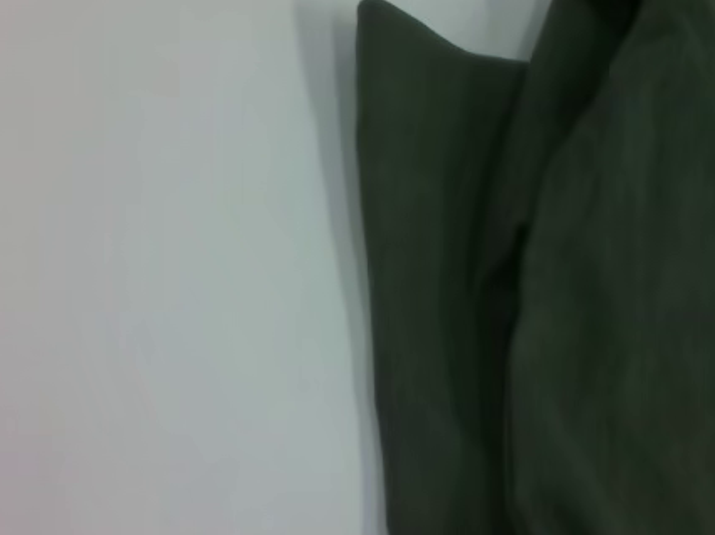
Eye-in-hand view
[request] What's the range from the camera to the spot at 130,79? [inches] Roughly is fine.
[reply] 9 in
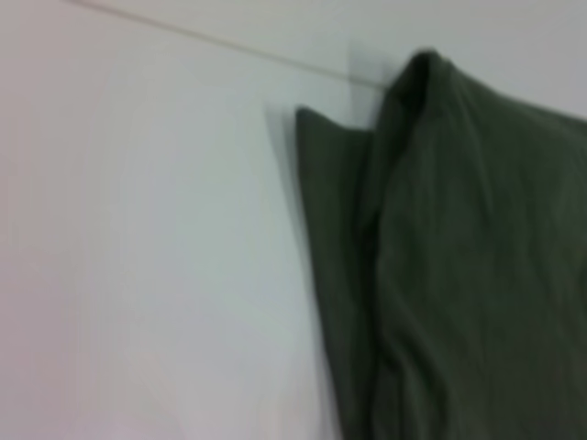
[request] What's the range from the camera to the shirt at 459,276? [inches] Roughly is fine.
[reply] 11 in
